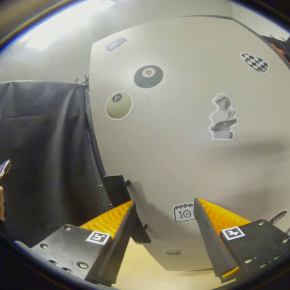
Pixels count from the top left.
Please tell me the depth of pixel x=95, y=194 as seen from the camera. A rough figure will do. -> Approximately 574 mm
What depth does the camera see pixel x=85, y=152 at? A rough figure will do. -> Approximately 605 mm
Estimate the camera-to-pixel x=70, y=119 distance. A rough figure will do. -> Approximately 590 mm
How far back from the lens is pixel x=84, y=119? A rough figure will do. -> Approximately 624 mm
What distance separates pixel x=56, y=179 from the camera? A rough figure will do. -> Approximately 466 mm
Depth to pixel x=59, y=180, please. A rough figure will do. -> Approximately 472 mm
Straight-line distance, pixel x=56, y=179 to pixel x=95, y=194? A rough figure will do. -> Approximately 210 mm
